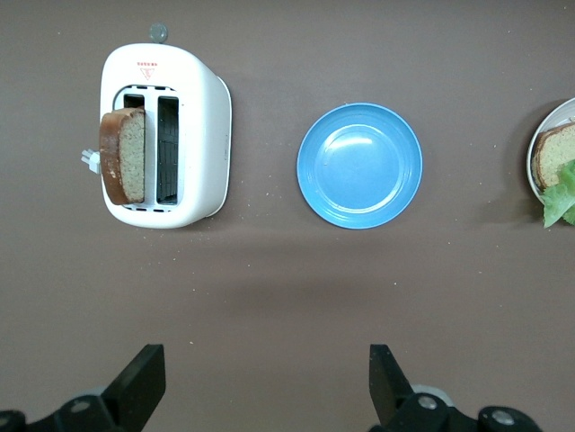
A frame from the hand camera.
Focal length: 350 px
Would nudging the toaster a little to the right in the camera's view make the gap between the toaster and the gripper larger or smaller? smaller
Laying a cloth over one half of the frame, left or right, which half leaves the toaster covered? left
